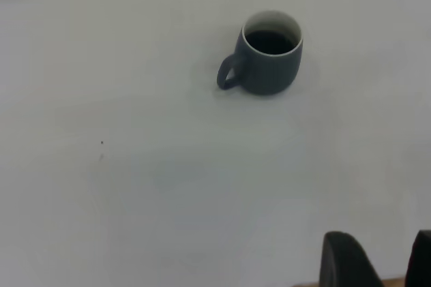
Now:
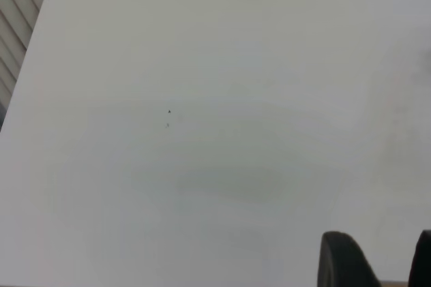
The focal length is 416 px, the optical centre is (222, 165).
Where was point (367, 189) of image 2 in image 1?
[294, 200]
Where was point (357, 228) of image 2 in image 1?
[288, 237]
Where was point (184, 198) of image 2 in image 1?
[124, 227]
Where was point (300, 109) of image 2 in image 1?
[228, 128]
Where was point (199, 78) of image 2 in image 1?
[128, 105]
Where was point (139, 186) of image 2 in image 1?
[77, 220]
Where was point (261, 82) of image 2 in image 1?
[189, 104]
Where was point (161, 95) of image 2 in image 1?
[91, 124]
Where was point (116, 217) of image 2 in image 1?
[57, 255]
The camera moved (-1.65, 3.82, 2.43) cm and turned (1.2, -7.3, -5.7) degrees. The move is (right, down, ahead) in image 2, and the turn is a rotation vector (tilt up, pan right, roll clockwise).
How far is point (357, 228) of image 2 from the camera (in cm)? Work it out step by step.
Match in image 1: (288, 237)
Lens distortion: small
Without the rotation = (288, 237) rotated by (-1.2, 7.3, 5.7) degrees = (336, 257)
Shift in y = 257 - 228 = 29 px
Pixels from centre = 257 - 165 = 92 px
Depth = (focal length * move down - pixels from centre * move ahead) / shift = (416 * 3.82 - 92 * 2.43) / 29 = (1589.12 - 223.56) / 29 = 1365.56 / 29 = 47.1 cm
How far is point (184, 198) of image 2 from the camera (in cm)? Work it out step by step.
Match in image 1: (124, 227)
Lens distortion: small
Without the rotation = (124, 227) rotated by (-1.2, 7.3, 5.7) degrees = (172, 227)
Shift in y = 227 - 198 = 29 px
Pixels from centre = 227 - 165 = 62 px
Depth = (focal length * move down - pixels from centre * move ahead) / shift = (416 * 3.82 - 62 * 2.43) / 29 = (1589.12 - 150.66) / 29 = 1438.46 / 29 = 49.6 cm
